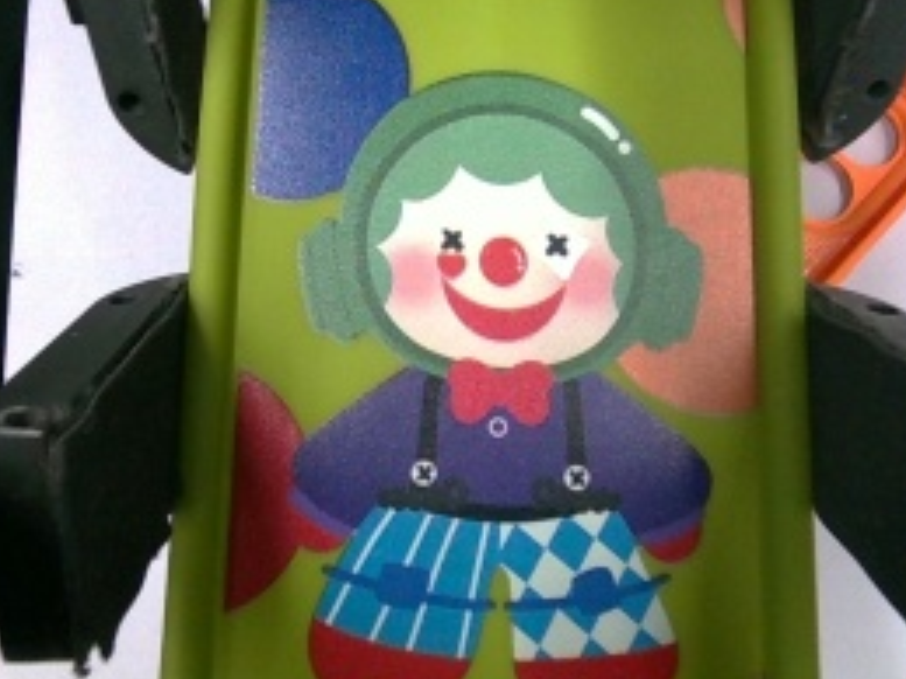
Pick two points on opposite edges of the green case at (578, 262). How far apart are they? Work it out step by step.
Real size ≈ 6.4 cm
Edge pixels: (194, 262), (799, 262)
Size in pixels = 799 − 194 = 605 px
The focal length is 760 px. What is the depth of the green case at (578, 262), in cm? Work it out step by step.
Depth = focal length × real size ÷ size in pixels = 760 × 6.4 ÷ 605 = 8.0 cm
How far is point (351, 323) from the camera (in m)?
0.08
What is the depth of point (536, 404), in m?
0.08
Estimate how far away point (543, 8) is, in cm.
8.6
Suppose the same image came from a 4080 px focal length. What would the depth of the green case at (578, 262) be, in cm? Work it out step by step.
Depth = focal length × real size ÷ size in pixels = 4080 × 6.4 ÷ 605 = 43.2 cm
